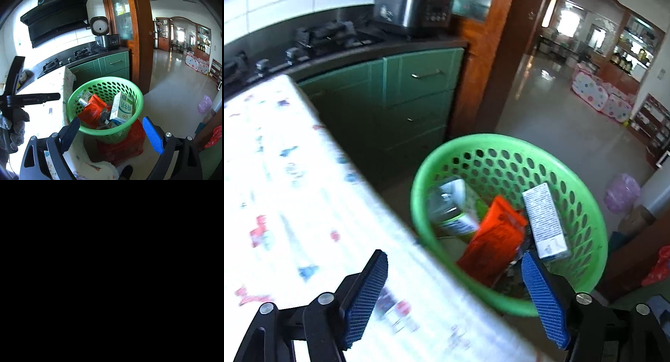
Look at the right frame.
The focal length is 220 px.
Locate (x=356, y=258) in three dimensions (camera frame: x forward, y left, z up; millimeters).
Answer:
(170, 76, -64)

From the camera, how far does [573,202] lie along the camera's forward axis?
1.060 ft

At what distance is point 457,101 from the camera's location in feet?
3.566

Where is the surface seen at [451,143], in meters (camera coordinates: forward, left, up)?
(0.312, -0.006, 0.052)

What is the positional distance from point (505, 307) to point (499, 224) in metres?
0.105

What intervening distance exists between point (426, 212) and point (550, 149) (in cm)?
180.3

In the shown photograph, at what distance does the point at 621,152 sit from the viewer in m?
2.150

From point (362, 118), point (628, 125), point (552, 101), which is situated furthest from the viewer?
point (628, 125)

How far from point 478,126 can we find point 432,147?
27.0 centimetres

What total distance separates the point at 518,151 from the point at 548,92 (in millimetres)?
2965

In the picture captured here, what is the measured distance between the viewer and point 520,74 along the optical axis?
304.5 centimetres

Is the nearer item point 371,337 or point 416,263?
point 371,337

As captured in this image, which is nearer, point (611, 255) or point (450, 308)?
point (450, 308)

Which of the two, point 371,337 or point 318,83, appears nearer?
point 371,337

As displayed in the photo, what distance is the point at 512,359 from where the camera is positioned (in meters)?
0.129

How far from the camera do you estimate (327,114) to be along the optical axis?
0.622 m

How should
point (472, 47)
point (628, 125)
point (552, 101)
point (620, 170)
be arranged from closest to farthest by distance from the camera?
point (472, 47), point (620, 170), point (552, 101), point (628, 125)

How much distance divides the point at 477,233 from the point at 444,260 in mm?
69

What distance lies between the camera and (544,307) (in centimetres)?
7.8

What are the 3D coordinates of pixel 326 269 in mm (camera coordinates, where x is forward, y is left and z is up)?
(158, 102, -71)

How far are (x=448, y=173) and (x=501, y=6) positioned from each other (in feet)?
2.646

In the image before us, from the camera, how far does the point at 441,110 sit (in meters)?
1.057

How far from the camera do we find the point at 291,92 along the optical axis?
1.114 ft
